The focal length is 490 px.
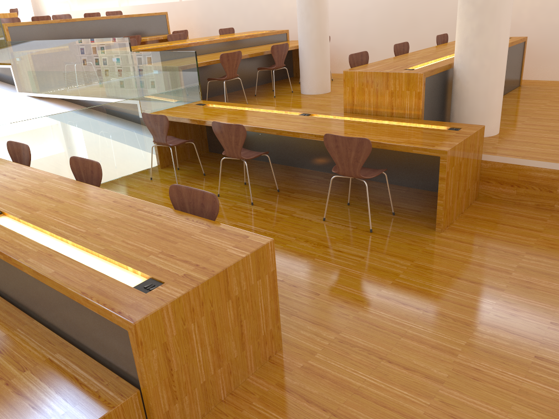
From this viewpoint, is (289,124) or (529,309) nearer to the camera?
(529,309)

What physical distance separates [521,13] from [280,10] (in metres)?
4.12

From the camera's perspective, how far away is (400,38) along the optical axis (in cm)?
773

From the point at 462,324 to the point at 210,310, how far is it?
1341mm

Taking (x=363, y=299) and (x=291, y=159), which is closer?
(x=363, y=299)

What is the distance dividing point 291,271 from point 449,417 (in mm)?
1375

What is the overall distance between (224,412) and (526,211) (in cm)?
281

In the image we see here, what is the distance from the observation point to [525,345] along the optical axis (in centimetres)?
233

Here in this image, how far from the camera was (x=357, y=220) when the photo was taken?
3772 millimetres

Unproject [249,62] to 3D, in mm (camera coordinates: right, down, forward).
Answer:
(-468, -2305, 7687)

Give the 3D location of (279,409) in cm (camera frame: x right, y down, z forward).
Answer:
(0, 84, 207)

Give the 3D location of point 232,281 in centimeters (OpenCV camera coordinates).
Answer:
(-19, 30, 204)

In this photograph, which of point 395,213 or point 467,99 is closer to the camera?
point 395,213

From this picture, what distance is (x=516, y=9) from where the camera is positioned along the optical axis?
6.60 m

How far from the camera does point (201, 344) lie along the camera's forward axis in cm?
196

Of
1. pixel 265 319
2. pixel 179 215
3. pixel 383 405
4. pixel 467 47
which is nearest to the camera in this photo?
pixel 383 405

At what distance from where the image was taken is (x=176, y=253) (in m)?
2.13

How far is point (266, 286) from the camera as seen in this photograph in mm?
2226

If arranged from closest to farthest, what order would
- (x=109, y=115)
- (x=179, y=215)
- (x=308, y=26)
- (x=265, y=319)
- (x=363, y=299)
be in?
1. (x=265, y=319)
2. (x=179, y=215)
3. (x=363, y=299)
4. (x=109, y=115)
5. (x=308, y=26)

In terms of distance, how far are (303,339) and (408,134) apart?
1.91 metres

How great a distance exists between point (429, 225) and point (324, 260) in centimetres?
92

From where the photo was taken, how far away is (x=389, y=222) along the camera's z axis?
3.71 meters

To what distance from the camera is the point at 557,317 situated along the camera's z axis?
2.51 metres
